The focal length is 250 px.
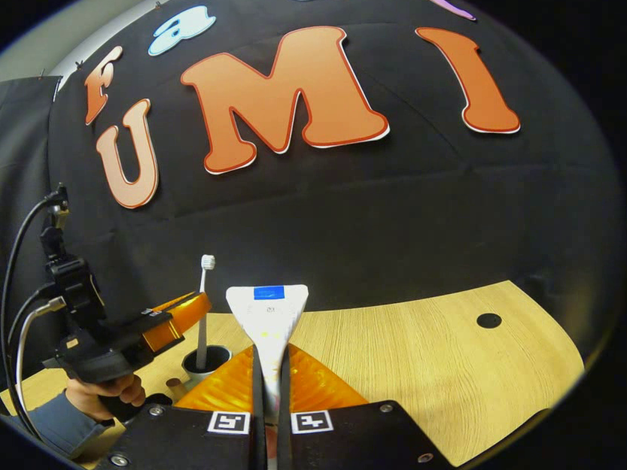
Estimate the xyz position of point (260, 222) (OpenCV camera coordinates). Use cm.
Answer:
(-10.8, -2.8, 47.9)

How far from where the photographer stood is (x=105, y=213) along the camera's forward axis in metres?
0.55

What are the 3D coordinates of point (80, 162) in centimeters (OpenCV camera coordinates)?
(-78.6, -31.2, 49.9)

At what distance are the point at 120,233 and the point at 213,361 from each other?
0.56 metres

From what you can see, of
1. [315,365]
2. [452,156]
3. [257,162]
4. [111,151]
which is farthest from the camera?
[111,151]

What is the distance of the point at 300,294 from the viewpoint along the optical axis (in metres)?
0.15

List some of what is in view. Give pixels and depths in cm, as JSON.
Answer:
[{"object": "toothpaste", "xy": [267, 326], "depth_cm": 12.7}, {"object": "cup", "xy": [213, 359], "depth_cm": 29.3}]

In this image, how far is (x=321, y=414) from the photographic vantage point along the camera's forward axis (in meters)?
0.06

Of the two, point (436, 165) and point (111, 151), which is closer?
point (436, 165)

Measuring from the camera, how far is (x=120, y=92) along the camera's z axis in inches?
15.79

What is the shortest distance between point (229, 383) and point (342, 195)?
388 millimetres

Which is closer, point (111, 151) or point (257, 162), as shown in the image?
point (257, 162)

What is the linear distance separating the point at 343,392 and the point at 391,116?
1.377 feet

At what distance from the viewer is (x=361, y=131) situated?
1.211ft

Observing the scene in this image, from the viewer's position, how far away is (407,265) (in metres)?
0.46

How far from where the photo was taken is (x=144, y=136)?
1.446ft

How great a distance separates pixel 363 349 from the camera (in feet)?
1.23

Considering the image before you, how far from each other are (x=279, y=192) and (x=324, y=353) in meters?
0.35
